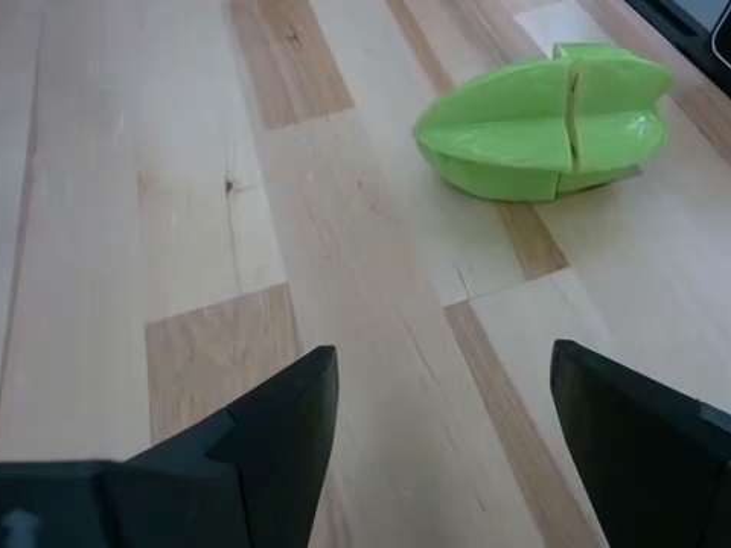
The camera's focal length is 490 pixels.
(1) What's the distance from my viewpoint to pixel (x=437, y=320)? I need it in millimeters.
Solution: 153 millimeters, roughly.
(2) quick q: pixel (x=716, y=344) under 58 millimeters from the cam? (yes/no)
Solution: no
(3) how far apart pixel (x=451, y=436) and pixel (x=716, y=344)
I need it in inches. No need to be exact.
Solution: About 3 inches.
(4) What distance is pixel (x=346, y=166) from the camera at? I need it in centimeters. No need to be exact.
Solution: Estimated at 19 centimeters.
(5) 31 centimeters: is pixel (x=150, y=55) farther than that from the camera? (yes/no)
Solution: no
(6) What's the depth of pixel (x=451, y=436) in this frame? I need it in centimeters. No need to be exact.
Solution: The depth is 13 centimeters.
